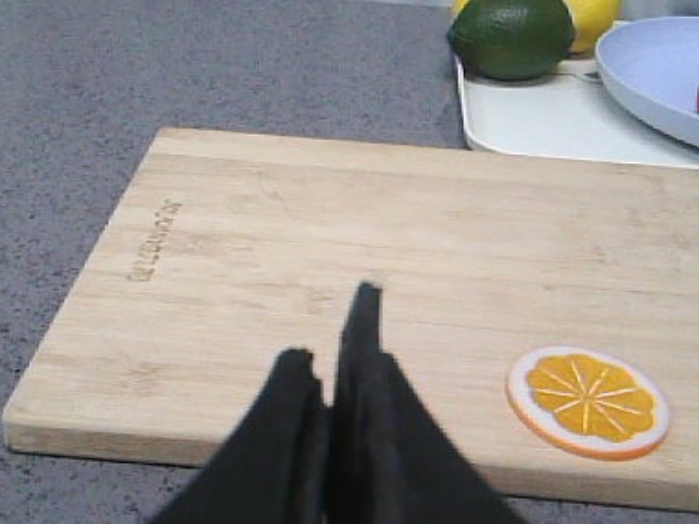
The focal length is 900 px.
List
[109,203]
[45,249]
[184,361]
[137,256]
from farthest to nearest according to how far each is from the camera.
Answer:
[109,203] > [45,249] > [137,256] > [184,361]

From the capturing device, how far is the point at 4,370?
35.9 cm

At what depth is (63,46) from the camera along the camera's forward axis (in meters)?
0.65

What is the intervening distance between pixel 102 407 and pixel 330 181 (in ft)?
0.63

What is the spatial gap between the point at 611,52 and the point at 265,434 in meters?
0.60

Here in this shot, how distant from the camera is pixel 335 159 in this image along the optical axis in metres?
0.49

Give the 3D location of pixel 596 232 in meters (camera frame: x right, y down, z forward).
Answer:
(0.122, -0.015, 0.445)

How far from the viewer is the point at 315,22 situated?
0.74 m

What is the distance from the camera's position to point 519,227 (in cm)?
44.5

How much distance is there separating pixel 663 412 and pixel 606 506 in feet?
0.13

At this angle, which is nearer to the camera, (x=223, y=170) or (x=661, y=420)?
(x=661, y=420)

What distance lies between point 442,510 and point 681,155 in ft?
1.72

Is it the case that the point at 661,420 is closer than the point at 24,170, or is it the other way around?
the point at 661,420

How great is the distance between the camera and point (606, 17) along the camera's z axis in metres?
0.67

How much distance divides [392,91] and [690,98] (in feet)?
0.69

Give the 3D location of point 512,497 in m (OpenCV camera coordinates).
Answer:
(0.057, 0.082, 0.322)

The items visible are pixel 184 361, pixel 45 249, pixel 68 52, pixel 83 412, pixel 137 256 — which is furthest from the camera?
pixel 68 52

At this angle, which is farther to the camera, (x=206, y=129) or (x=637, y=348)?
(x=206, y=129)

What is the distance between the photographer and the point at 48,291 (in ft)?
1.32

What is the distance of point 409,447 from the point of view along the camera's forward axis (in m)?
0.09

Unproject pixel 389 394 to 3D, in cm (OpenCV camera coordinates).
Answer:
(0.5, 1.5, 10.5)

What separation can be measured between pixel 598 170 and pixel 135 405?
0.30m

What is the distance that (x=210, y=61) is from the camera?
64.8 centimetres
